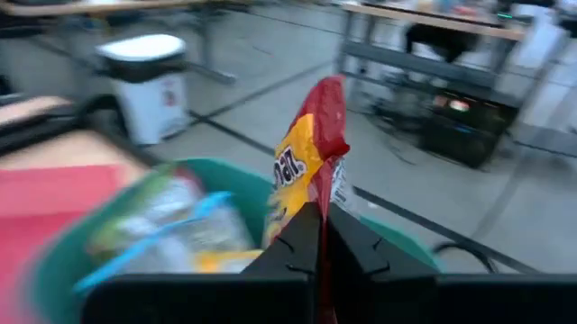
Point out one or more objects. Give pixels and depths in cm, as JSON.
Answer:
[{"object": "snack bag", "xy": [302, 169], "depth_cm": 11.9}]

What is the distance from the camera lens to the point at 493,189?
1.83m

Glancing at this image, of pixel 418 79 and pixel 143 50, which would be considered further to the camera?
pixel 418 79

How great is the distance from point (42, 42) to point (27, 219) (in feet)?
12.53

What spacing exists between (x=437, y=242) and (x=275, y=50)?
3.05 m

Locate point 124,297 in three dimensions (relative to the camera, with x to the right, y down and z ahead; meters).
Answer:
(-0.020, 0.016, 0.036)

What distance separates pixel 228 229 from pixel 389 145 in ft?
6.77

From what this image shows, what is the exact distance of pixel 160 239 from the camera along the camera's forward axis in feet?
0.73

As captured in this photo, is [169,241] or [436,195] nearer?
[169,241]

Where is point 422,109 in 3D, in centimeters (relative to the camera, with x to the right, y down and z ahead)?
(118.5, -48.5, 261.5)

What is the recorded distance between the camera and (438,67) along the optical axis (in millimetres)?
2091

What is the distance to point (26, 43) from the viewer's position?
3.03 metres

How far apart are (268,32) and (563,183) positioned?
378.1cm

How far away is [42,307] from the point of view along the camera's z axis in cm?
18.9

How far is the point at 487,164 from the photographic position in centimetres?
205.0

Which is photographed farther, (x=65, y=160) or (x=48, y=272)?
(x=65, y=160)

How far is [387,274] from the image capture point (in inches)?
2.25

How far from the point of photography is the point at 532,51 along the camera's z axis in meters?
2.06
